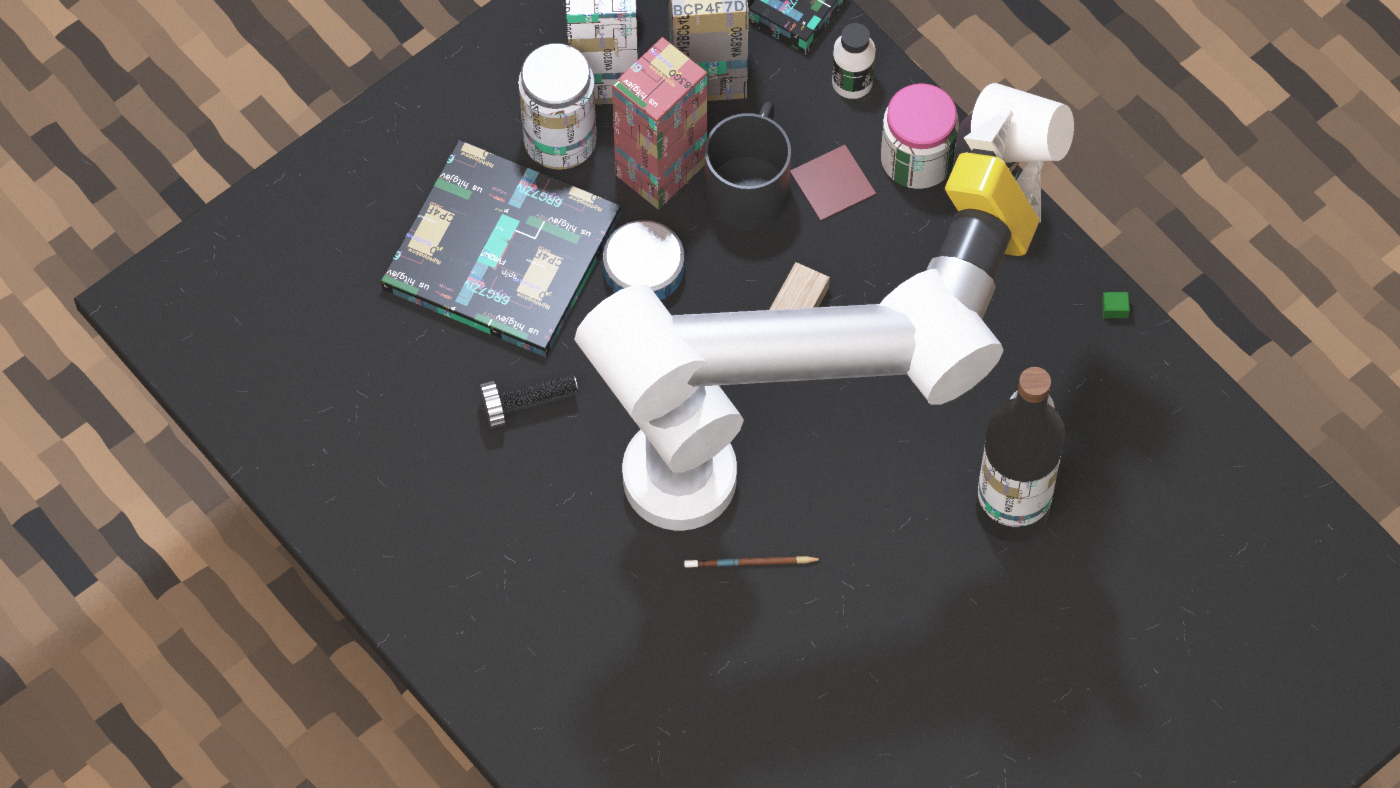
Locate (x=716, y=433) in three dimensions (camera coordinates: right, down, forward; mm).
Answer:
(16, 39, 3804)

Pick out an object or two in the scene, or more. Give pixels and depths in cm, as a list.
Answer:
- jar (919, 136): 404.5 cm
- can (644, 258): 405.6 cm

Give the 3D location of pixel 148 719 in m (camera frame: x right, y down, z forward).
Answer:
(-0.645, 0.381, 4.535)

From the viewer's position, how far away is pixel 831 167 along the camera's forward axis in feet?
13.578

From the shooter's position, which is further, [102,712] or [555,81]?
[102,712]

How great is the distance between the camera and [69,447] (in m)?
4.685

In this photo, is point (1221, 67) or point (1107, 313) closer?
point (1107, 313)

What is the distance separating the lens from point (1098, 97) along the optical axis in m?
4.893

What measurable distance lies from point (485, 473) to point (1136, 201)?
1.181 metres

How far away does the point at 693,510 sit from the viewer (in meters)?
3.932

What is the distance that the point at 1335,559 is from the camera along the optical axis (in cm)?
394.7

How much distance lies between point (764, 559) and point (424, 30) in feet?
4.102

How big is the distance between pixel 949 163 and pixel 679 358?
0.604 m

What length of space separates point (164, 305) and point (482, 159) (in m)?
0.370

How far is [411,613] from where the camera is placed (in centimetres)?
392.2

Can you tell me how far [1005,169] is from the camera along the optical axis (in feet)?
12.224

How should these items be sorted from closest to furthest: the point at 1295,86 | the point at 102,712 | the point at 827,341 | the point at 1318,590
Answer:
the point at 827,341 → the point at 1318,590 → the point at 102,712 → the point at 1295,86

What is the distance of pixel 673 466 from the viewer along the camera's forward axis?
3.806 meters
